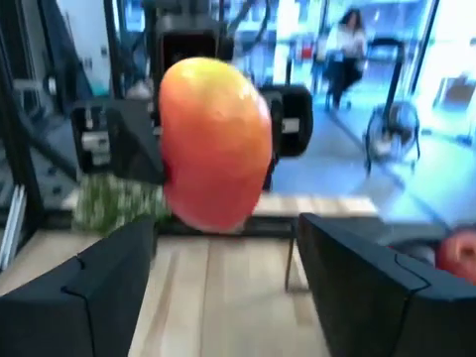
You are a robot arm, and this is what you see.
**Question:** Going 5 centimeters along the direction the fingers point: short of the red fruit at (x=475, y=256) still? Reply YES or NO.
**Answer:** YES

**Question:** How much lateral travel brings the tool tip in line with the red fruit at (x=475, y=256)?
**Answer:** 7.4 inches to the right

